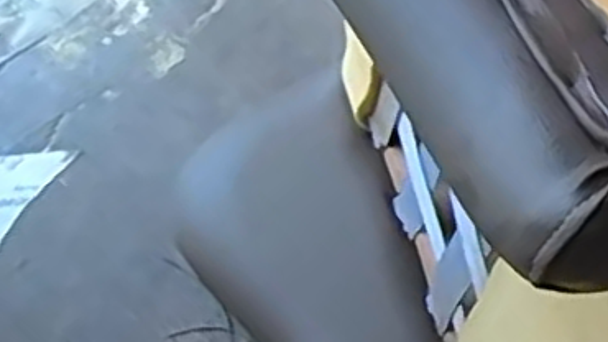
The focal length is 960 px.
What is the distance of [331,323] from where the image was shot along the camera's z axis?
0.98 metres

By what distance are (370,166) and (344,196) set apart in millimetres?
41

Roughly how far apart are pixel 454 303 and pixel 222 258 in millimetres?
303

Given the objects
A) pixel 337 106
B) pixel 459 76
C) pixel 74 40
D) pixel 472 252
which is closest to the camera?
pixel 459 76

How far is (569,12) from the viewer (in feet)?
1.19

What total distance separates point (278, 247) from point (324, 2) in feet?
1.21

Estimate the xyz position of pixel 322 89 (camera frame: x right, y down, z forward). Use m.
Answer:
(0.022, -0.088, 1.061)

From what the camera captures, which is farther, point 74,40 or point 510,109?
point 74,40

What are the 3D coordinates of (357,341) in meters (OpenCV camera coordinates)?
(0.053, 0.170, 0.961)

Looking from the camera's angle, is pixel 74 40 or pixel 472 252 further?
pixel 74 40

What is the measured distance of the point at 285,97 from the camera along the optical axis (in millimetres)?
1084

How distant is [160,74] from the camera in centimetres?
121.3

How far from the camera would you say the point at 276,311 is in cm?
101.2

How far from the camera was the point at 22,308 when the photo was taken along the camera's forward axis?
109.8 cm

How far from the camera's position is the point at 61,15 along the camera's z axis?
136.4 centimetres

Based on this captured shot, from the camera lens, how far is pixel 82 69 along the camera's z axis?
3.984ft

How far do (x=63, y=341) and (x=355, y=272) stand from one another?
1.093 ft

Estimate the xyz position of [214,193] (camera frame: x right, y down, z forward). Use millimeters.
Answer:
(-90, 23, 1017)

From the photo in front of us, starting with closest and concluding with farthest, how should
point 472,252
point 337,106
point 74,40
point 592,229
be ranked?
point 592,229 < point 472,252 < point 337,106 < point 74,40

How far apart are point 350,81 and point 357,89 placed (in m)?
0.01

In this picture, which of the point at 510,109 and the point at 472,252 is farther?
the point at 472,252

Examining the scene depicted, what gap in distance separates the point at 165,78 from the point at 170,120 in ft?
0.18

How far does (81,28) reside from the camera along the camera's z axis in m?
1.25
